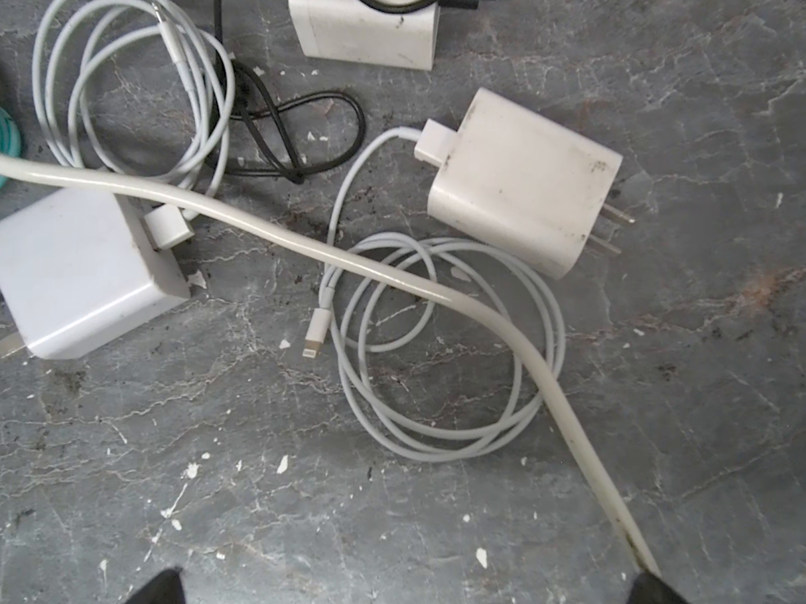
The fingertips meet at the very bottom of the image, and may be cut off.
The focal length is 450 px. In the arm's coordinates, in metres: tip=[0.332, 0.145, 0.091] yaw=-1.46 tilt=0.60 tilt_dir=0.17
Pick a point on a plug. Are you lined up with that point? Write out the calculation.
Plug: at (523, 183)
Where the gripper would land if lowered vertically: (412, 502)
Offset right in the picture ≈ 0.041 m
Offset up in the picture ≈ 0.110 m
Picture right, in the arm's axes = (cos(yaw), sin(yaw)) = (cos(-1.46), sin(-1.46)) = (0.111, -0.994)
Picture up, in the arm's axes = (-sin(yaw), cos(yaw)) = (0.994, 0.111)
Move = offset right · picture right + offset up · picture up = 0.041 · (0.111, -0.994) + 0.110 · (0.994, 0.111) = (0.114, -0.029) m
Goal = tip + move = (0.332, 0.145) + (0.114, -0.029) = (0.446, 0.116) m
Distance to move = √(0.114² + (-0.029)²) = 0.118 m
Lined up (within 0.02 m)? 0.118 ≥ 0.02, so no
